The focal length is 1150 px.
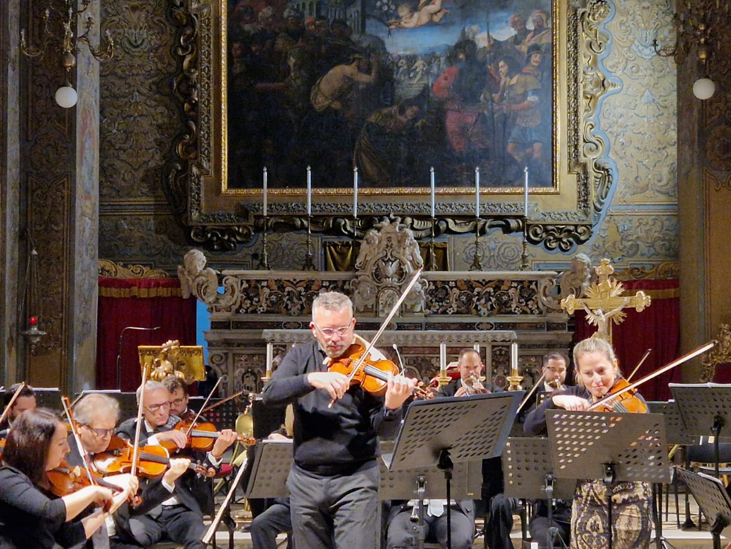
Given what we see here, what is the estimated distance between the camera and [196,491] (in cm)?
707

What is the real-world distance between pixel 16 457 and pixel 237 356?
7052mm

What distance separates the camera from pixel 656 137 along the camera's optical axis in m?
14.5

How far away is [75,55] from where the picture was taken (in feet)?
38.9

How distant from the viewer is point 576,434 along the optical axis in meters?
5.27

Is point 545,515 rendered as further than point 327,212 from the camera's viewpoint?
No

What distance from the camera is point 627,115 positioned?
570 inches

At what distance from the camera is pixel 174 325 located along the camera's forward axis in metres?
13.8

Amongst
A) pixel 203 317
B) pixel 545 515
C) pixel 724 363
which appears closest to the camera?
pixel 545 515

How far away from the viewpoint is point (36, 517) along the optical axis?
4809 millimetres

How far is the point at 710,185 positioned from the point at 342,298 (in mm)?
7345

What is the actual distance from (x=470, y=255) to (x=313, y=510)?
9.28 m

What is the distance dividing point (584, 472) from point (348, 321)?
4.31ft

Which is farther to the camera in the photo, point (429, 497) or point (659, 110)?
point (659, 110)

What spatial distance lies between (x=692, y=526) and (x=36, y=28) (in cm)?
805

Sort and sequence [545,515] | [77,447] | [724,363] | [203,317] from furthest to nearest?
[203,317] → [724,363] → [545,515] → [77,447]

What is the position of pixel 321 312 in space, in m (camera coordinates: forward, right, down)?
(5.17, -0.20, 0.17)

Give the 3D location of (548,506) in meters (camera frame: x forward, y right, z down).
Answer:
(5.89, 0.94, 1.19)

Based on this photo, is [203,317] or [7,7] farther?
[203,317]

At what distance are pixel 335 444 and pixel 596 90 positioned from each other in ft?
33.4

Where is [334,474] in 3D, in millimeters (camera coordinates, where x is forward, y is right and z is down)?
(5239, -141, 909)

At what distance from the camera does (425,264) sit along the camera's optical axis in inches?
523

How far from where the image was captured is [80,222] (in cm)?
1207
